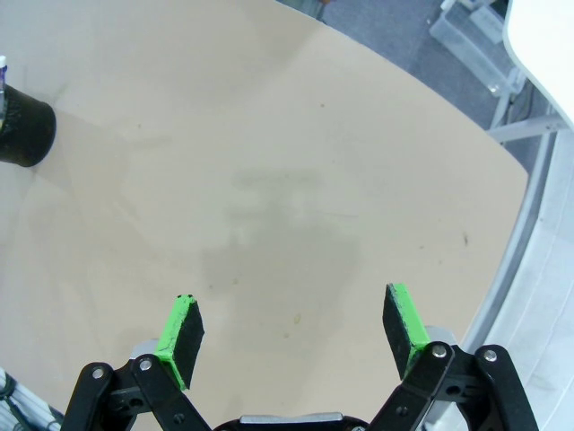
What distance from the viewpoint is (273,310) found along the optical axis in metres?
0.338

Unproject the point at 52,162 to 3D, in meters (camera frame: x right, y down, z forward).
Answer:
(-0.268, -0.069, 0.298)

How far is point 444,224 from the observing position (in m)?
0.360

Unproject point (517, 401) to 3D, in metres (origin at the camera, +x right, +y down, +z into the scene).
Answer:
(0.063, 0.049, 0.063)

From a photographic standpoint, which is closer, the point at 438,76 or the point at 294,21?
the point at 294,21

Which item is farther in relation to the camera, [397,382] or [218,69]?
[397,382]

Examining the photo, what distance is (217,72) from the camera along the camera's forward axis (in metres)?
0.319

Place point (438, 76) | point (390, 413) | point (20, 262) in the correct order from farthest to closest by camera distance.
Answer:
point (438, 76) → point (20, 262) → point (390, 413)

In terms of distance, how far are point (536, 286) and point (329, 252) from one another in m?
1.317

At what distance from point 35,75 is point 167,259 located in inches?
11.48

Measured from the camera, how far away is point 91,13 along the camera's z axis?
0.291 metres

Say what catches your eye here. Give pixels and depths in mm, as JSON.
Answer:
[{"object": "pen holder", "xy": [22, 131], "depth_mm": 237}]

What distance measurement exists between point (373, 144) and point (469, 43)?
132.7 centimetres

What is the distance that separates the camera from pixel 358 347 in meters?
0.353

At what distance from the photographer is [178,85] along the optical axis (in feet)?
1.032

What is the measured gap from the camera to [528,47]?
36.6cm

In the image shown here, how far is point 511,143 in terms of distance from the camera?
140.4cm

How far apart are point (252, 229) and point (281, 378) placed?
0.173 meters
